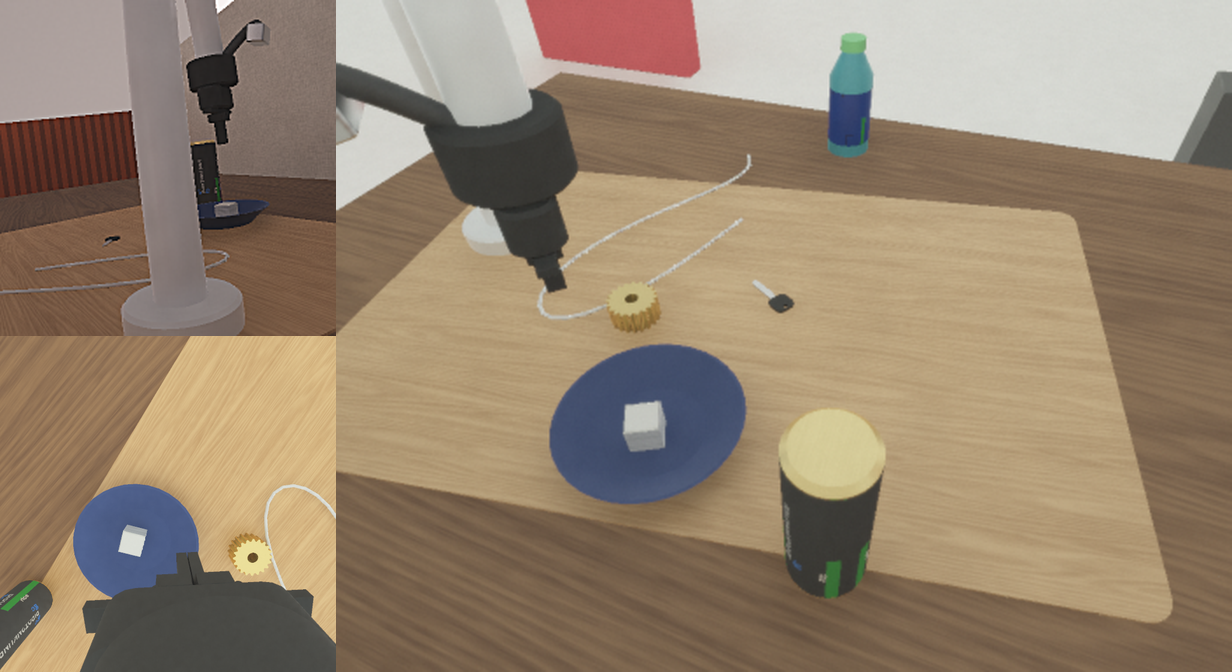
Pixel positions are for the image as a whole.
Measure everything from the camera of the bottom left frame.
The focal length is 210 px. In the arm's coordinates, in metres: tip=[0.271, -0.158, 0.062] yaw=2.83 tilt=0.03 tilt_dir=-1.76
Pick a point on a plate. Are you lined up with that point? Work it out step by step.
Plate: pixel (109, 526)
Spot straight below the gripper: (178, 518)
Gap right in the image ≈ -0.086 m
Gap up in the image ≈ -0.010 m
Image right, in the arm's axes = (cos(yaw), sin(yaw)) = (cos(2.83), sin(2.83)) = (-0.952, 0.307)
Image up, in the arm's axes = (-sin(yaw), cos(yaw)) = (-0.307, -0.952)
Move = gap right × image right + gap up × image up = -0.086 × (-0.952, 0.307) + (-0.010) × (-0.307, -0.952) = (0.085, -0.017) m
Target = tip + move = (0.271, -0.158) + (0.085, -0.017) = (0.356, -0.175) m
Length of the move = √(0.085² + (-0.017)²) = 0.087 m
Lined up (within 0.02 m)? 0.087 ≥ 0.02, so no
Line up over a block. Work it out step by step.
Block: pixel (132, 540)
Spot straight below the gripper: (178, 518)
Gap right in the image ≈ -0.053 m
Gap up in the image ≈ -0.020 m
Image right, in the arm's axes = (cos(yaw), sin(yaw)) = (cos(2.83), sin(2.83)) = (-0.952, 0.307)
Image up, in the arm's axes = (-sin(yaw), cos(yaw)) = (-0.307, -0.952)
Move = gap right × image right + gap up × image up = -0.053 × (-0.952, 0.307) + (-0.020) × (-0.307, -0.952) = (0.057, 0.003) m
Target = tip + move = (0.271, -0.158) + (0.057, 0.003) = (0.328, -0.155) m
Length of the move = √(0.057² + 0.003²) = 0.057 m
Lined up before the move (within 0.02 m)? 0.057 ≥ 0.02, so no
